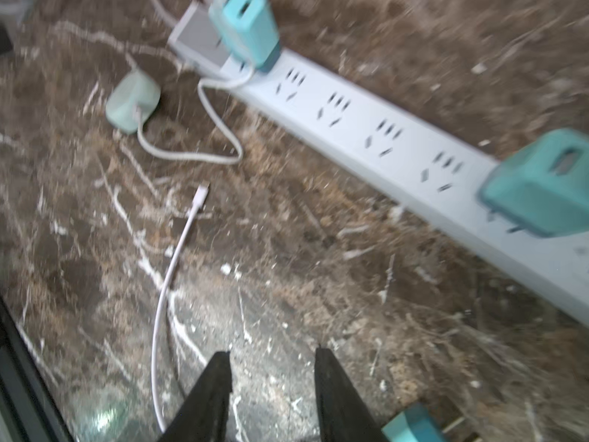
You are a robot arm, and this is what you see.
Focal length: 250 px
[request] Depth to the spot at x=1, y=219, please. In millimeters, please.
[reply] Depth: 291 millimeters.
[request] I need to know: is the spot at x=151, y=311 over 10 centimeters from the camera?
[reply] Yes.
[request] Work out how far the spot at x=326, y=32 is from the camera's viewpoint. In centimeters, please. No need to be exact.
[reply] Looks like 24 centimeters.
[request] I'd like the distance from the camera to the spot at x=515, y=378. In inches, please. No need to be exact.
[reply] Its depth is about 7 inches.
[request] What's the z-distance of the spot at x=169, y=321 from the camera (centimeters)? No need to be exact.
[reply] That's 22 centimeters.
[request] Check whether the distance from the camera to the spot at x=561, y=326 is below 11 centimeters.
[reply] No.
